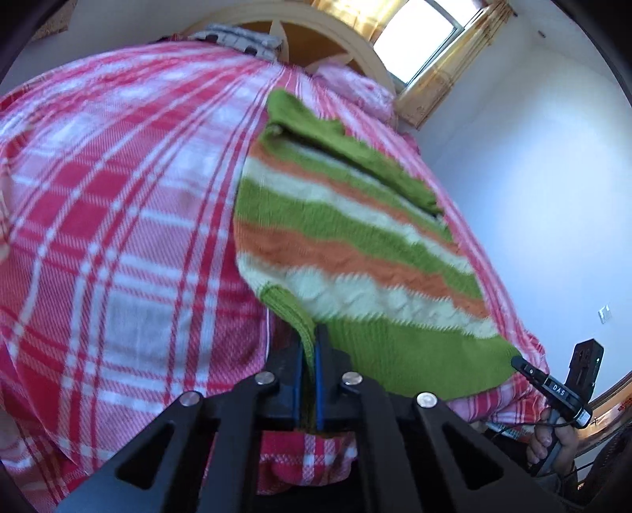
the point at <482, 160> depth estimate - 155.5 centimeters
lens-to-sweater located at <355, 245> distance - 22.7 centimeters
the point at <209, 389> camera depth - 11.7 centimeters
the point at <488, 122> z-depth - 146.9 centimeters
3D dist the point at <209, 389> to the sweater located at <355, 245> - 17.5 centimeters
